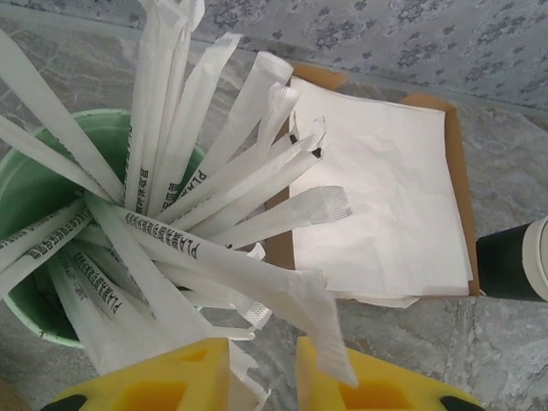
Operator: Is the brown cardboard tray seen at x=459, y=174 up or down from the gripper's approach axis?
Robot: Down
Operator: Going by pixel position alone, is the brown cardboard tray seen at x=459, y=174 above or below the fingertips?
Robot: Above
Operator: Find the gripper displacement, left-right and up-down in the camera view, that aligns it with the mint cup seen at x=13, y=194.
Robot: Left: 11.2 cm, up: 0.6 cm
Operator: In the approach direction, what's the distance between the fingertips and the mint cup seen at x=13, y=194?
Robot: 8.7 cm
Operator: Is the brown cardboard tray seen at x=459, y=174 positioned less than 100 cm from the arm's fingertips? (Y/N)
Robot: Y
